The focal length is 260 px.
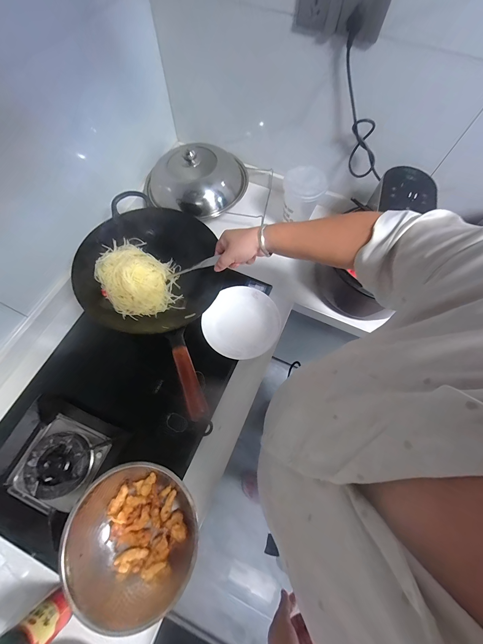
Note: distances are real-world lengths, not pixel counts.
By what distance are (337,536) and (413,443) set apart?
0.111 meters

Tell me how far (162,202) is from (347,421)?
0.805 meters

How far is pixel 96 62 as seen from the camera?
2.290 feet

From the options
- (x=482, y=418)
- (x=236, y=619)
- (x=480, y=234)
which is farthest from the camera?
(x=236, y=619)

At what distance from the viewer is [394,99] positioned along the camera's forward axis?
72.2 cm

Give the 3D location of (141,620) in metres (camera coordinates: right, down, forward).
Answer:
(-0.168, 0.500, 0.428)

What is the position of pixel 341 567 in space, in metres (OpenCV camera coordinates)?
(0.082, 0.202, 0.210)

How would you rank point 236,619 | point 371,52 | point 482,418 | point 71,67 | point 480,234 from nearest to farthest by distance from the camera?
1. point 482,418
2. point 480,234
3. point 371,52
4. point 71,67
5. point 236,619

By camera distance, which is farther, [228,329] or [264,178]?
[264,178]

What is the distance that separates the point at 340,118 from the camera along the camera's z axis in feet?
2.219

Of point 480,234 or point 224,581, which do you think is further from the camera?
point 224,581

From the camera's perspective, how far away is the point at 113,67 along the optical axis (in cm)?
71.8

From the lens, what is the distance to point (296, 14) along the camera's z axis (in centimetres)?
55.0

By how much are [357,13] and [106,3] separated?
1.938ft

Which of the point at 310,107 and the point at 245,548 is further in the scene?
the point at 245,548

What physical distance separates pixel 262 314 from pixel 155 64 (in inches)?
31.33

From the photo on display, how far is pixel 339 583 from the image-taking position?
0.678 feet

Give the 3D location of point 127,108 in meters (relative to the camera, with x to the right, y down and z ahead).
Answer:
(-0.359, -0.670, 0.803)

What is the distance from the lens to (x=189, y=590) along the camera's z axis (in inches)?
44.19

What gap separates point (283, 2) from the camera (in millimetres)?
558

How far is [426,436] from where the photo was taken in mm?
185

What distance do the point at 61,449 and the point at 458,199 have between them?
4.062 feet

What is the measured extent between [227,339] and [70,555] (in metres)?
0.508
